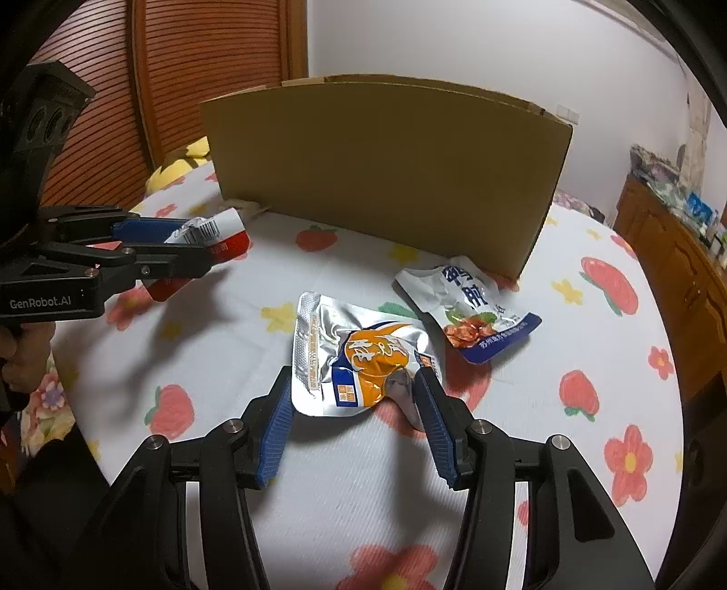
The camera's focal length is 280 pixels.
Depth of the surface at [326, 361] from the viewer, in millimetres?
121 mm

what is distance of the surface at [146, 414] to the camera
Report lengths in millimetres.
119 mm

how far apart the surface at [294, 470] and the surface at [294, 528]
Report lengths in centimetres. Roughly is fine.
3 cm

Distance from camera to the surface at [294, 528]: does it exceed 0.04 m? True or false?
true

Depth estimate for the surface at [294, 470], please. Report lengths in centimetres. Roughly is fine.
11 cm

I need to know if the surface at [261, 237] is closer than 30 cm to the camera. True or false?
true

